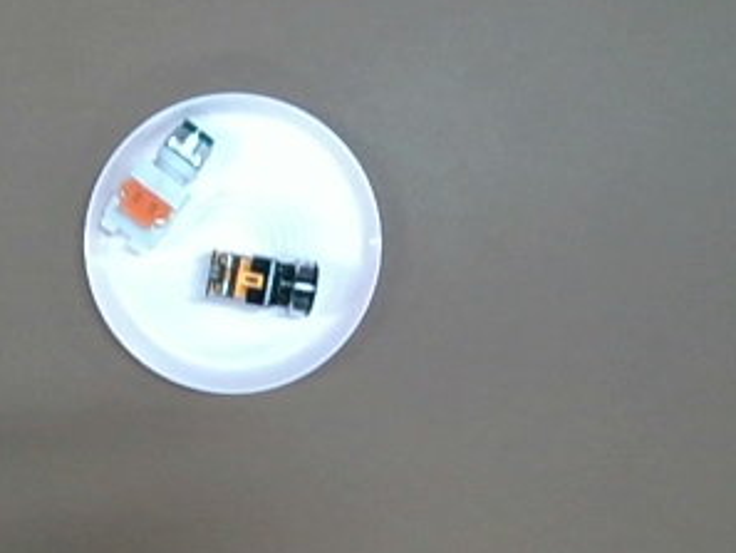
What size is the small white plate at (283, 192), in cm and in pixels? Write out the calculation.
Physical span ≈ 18.5 cm
Edge pixels: (232, 95), (232, 393)
Apparent span = 393 − 95 = 298 px
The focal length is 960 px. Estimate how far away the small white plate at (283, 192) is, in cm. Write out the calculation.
Distance from the camera = focal length × physical span / apparent span = 960 × 18.5 / 298 = 59.6 cm
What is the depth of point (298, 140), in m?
0.597
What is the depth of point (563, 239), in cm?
61.3
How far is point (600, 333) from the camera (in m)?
0.620
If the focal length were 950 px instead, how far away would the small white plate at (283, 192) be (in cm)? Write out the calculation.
Distance from the camera = focal length × physical span / apparent span = 950 × 18.5 / 298 = 59.0 cm
